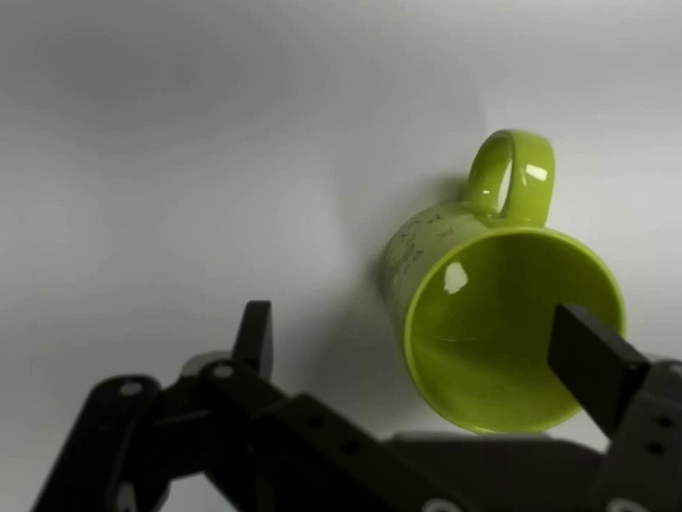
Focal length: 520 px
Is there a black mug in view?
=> nope
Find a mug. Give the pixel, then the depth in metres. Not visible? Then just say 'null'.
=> (491, 323), 0.294 meters
